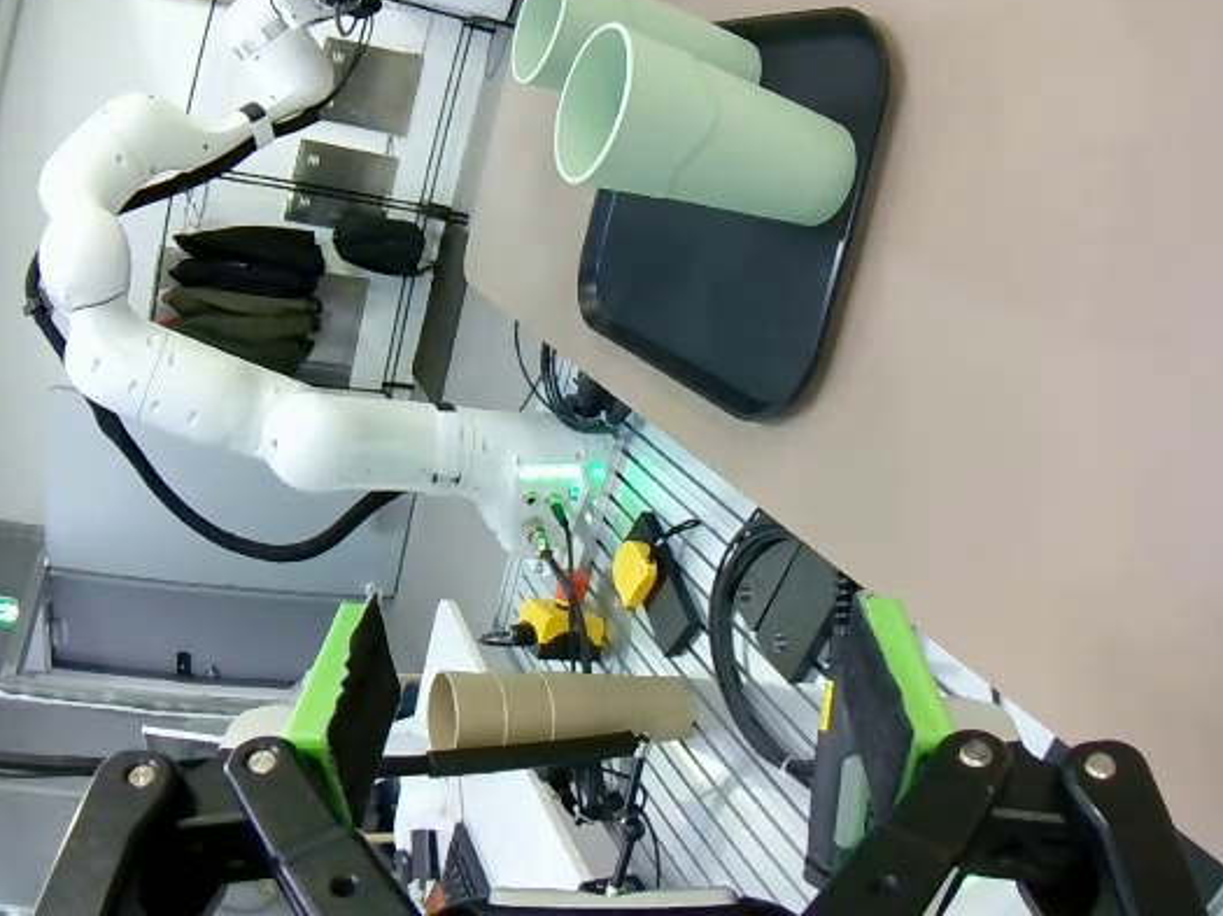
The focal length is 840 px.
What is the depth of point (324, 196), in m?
4.05
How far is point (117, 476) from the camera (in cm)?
402.4
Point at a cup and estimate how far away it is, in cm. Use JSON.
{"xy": [658, 122], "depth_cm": 39.8}
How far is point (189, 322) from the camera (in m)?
3.78
